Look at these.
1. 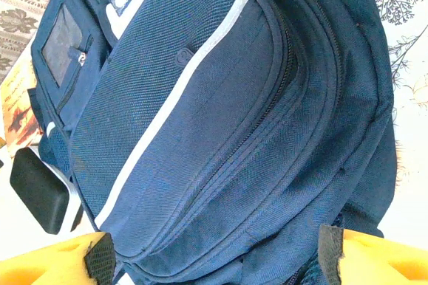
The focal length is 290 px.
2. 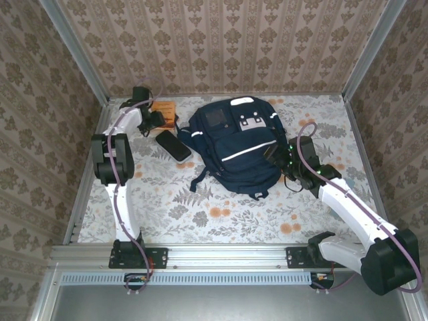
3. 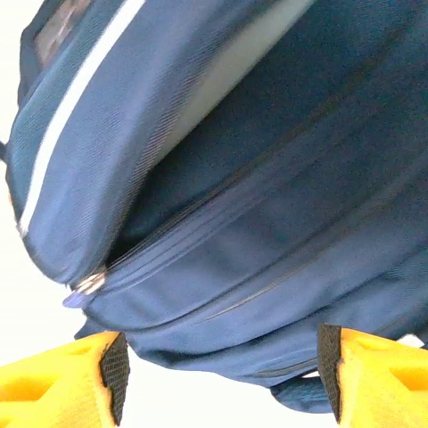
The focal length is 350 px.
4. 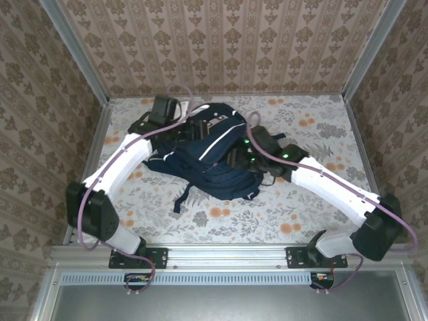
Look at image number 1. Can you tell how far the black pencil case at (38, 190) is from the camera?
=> Close to 40cm.
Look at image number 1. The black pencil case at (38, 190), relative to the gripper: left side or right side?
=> For the black pencil case at (38, 190), it's left.
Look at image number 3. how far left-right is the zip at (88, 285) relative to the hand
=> I'd say 6cm to the left.
